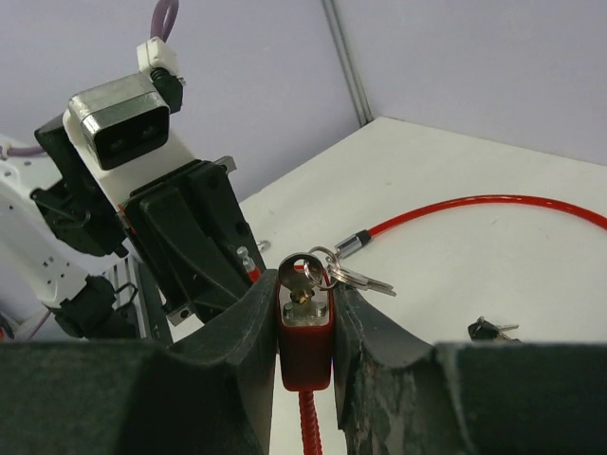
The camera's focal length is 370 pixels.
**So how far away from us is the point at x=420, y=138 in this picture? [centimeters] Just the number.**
83.8

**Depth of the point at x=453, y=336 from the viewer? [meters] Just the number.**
0.439

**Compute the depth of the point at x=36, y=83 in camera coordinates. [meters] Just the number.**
0.706

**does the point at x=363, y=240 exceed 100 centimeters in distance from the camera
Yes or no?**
No

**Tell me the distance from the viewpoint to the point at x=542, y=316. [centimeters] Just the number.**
41.9

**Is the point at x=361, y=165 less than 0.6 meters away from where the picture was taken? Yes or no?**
No

